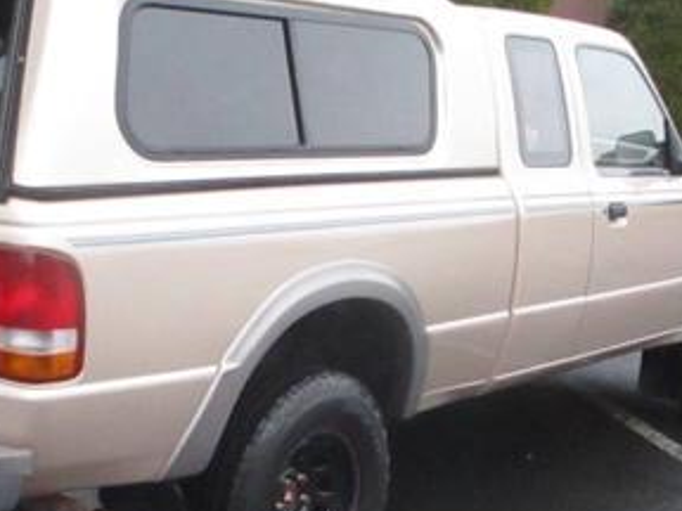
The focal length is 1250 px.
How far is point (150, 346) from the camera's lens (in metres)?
3.24

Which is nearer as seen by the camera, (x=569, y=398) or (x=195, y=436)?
(x=195, y=436)

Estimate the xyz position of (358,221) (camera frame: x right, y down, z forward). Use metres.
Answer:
(0.05, -0.11, 3.94)

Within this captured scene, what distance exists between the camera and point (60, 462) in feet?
10.3

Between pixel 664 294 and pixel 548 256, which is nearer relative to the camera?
pixel 548 256

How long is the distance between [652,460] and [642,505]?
657 millimetres

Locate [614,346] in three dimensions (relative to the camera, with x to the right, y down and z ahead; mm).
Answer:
(1191, 404, 5625)

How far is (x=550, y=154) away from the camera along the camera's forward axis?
509 cm

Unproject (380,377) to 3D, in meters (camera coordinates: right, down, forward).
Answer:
(0.13, 0.43, 4.38)

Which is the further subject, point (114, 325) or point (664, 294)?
point (664, 294)

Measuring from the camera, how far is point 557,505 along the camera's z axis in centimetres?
541

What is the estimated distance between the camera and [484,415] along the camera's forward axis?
6708mm

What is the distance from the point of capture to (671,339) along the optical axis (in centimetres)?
613

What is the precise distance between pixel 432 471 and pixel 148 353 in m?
2.74

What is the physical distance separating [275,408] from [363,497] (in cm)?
62

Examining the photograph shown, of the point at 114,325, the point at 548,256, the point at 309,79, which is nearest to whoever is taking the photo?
the point at 114,325

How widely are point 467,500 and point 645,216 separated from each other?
147 cm

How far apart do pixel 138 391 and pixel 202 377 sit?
0.23 metres

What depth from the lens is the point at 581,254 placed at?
17.0ft

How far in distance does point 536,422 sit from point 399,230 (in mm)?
2817

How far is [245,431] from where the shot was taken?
372cm

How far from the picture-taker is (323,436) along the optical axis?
401cm

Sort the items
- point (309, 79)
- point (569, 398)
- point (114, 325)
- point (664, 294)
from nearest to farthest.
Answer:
point (114, 325)
point (309, 79)
point (664, 294)
point (569, 398)
